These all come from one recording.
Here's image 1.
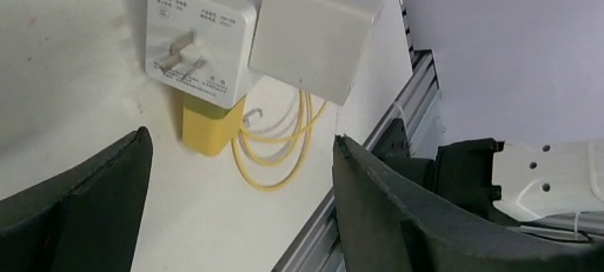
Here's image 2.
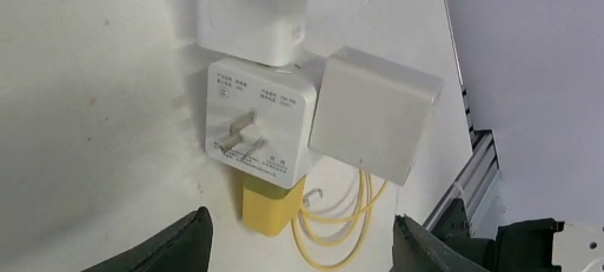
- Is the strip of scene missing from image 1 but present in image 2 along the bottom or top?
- top
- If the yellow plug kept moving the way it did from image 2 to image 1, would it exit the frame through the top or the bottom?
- the top
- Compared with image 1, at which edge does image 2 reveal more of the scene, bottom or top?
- top
